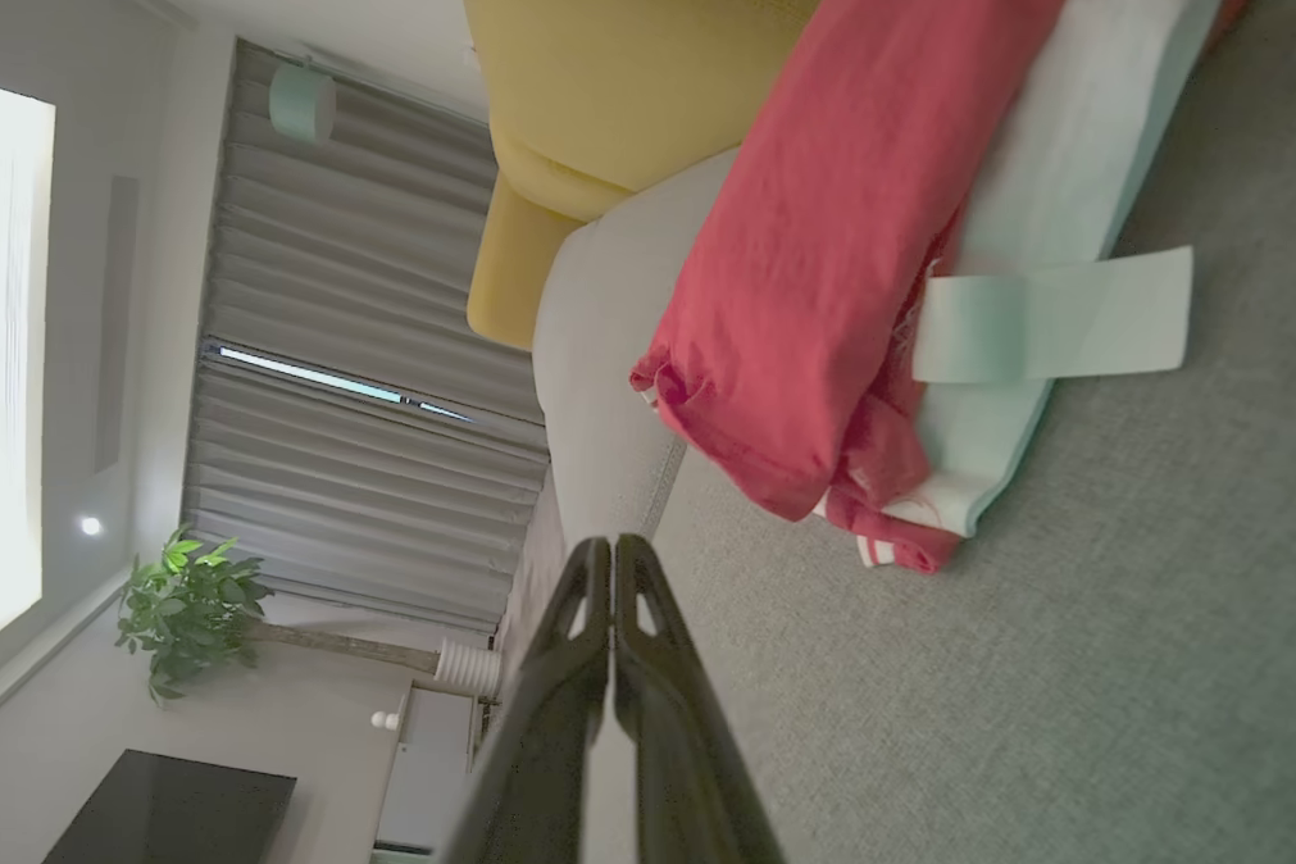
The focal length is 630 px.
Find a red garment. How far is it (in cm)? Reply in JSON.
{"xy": [773, 367], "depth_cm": 18.6}
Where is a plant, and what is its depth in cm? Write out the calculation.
Pixel: (191, 610)
Edges: (118, 639), (257, 579)
Size in pixels = √((257 − 118)² + (639 − 579)²) = 151 px
True size ≈ 73.8 cm
Depth = focal length × true size / size in pixels = 630 × 73.8 / 151 = 307.9 cm
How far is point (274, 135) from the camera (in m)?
3.138
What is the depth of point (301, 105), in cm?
266.1
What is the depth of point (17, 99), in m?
2.143
